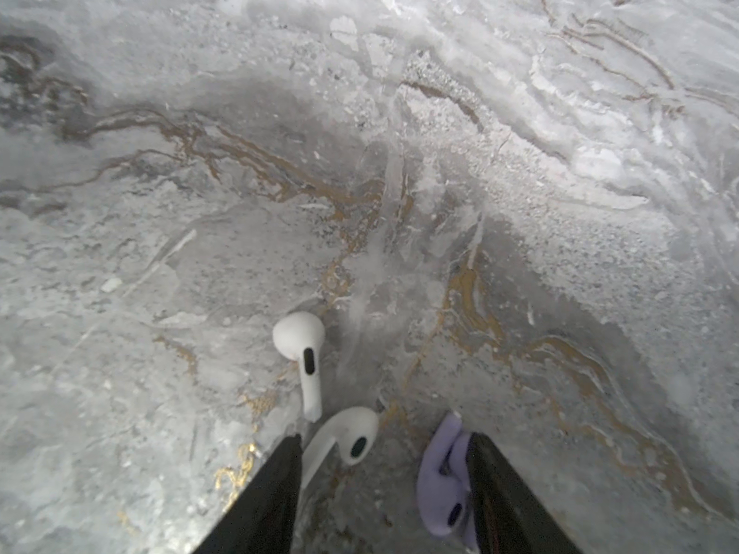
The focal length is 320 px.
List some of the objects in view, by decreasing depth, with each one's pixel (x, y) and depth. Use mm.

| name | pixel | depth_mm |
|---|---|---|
| white wireless earbud | [299, 337] | 108 |
| white wireless earbud | [354, 430] | 107 |
| purple wireless earbud | [457, 463] | 106 |
| purple wireless earbud | [442, 500] | 104 |

